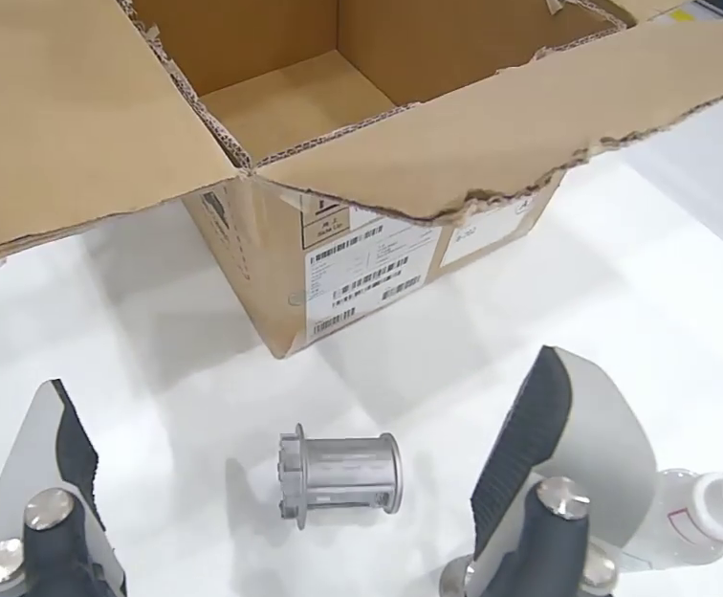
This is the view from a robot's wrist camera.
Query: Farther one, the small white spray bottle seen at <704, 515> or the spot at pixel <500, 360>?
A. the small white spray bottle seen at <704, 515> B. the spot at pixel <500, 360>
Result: B
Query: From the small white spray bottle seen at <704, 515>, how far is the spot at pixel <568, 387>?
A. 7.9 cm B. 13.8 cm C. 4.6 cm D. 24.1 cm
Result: B
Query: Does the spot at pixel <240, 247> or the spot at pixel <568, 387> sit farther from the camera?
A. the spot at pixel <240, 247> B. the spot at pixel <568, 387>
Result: A
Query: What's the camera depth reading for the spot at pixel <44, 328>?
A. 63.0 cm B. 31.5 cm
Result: B
